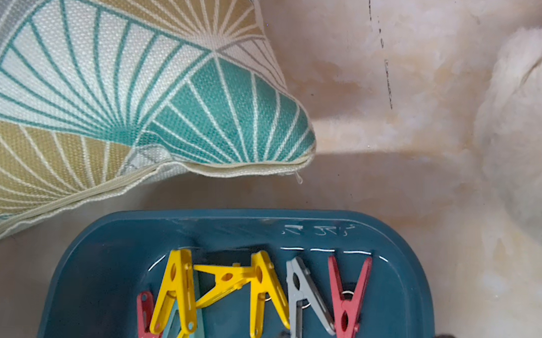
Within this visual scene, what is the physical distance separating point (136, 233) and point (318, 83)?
0.590 feet

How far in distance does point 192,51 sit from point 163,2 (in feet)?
0.103

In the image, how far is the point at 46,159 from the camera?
8.97 inches

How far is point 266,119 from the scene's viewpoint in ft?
0.600

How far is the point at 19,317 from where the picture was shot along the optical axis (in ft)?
1.187

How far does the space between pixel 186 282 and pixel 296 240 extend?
0.288 feet

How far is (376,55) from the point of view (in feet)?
0.907

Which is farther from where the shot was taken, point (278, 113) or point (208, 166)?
point (208, 166)

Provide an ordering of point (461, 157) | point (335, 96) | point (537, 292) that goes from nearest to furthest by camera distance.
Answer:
point (537, 292)
point (461, 157)
point (335, 96)

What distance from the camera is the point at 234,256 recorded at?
0.280m

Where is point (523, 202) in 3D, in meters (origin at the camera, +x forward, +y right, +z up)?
(0.133, 0.117, -0.014)

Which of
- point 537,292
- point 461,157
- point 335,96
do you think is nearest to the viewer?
point 537,292

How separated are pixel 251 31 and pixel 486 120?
5.59 inches

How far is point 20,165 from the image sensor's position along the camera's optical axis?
0.763 ft

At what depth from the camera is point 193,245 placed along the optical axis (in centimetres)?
29.6

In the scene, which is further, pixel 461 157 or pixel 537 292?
pixel 461 157

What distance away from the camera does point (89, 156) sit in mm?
223

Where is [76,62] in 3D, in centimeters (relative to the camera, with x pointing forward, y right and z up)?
(19.3, -9.0, 4.8)

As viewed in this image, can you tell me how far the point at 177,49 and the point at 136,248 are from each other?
0.556ft

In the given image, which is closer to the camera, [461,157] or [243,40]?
[243,40]

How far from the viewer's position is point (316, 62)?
300 millimetres

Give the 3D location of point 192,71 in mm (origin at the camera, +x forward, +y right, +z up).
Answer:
(185, -36, 46)

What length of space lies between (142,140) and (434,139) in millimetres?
193
